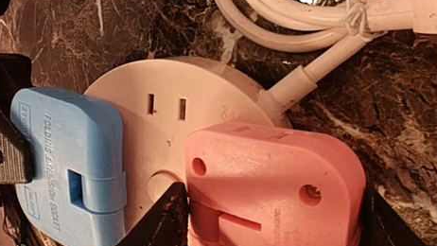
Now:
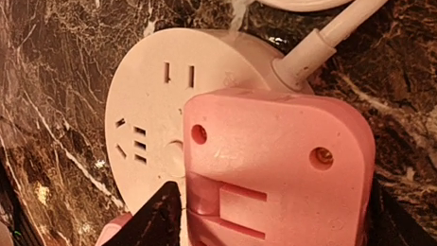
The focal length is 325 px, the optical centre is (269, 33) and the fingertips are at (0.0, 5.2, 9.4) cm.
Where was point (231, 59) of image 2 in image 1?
[228, 93]
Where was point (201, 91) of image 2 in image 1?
[198, 125]
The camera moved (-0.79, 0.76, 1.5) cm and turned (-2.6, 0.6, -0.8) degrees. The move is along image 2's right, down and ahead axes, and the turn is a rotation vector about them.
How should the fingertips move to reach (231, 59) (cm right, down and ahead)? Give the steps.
Match in image 1: (228, 93)
Lens distortion: small
Corrected for the turn = (228, 93) rotated by (2.6, -0.6, 0.8) degrees = (224, 77)
Parallax in y = 77 - 59 = 18 px
Pixels from centre = 77 - 33 = 44 px
Depth = (focal length * move down - pixels from centre * move ahead) / parallax = (325 * 0.76 - 44 * 1.5) / 18 = (247 - 66) / 18 = 181 / 18 = 10.1 cm
Right of the camera = (x - centre x) * depth / focal length = (231 - 269) * 10.1 / 325 = -1.2 cm
Down from the camera = (y - centre y) * depth / focal length = (59 - 33) * 10.1 / 325 = 0.8 cm
From the fingertips = (right, down, depth) - fingertips = (-1.2, 0.8, 10.1) - (0.0, 5.2, 9.4) = (-1.2, -4.4, 0.7) cm
Would the fingertips close on that exact spot? no
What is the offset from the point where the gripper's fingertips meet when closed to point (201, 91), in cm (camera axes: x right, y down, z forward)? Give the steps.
Match in image 1: (198, 125)
Lens distortion: too large to triangulate
Depth ~ 10.8 cm
Right of the camera = (x - centre x) * depth / focal length = (201 - 269) * 10.8 / 325 = -2.3 cm
Down from the camera = (y - centre y) * depth / focal length = (91 - 33) * 10.8 / 325 = 1.9 cm
From the fingertips = (right, down, depth) - fingertips = (-2.3, 1.9, 10.8) - (0.0, 5.2, 9.4) = (-2.3, -3.3, 1.4) cm
Would the fingertips close on that exact spot? no
